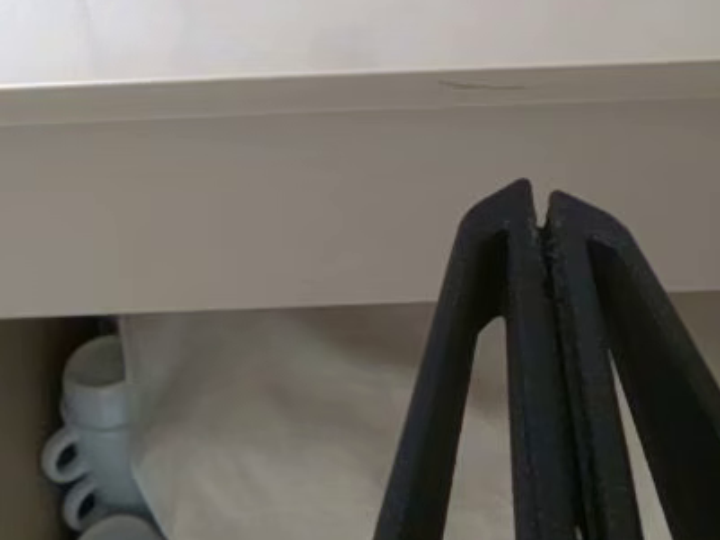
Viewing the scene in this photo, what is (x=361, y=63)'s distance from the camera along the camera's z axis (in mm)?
389

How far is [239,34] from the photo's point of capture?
0.413 meters

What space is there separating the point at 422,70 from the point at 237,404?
0.369m

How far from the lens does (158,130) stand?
0.402 metres

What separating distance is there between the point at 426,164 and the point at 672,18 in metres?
0.099

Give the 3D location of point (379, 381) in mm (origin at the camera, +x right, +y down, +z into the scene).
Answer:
(14, 66, 706)

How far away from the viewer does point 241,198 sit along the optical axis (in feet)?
1.383

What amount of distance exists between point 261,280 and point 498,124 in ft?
0.370

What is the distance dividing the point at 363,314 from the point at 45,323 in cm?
21.6

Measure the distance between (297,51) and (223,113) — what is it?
0.033 m

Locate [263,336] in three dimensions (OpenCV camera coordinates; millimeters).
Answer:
(-57, 40, 721)

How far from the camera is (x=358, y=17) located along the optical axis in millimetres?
419

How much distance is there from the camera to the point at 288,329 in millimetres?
717

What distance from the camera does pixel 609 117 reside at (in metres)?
0.391

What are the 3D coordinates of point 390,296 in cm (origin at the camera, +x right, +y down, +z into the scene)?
(1.3, 1.0, 44.9)

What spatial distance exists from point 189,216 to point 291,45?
2.85 inches

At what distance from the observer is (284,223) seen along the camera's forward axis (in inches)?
16.87

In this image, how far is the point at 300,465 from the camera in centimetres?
69.7
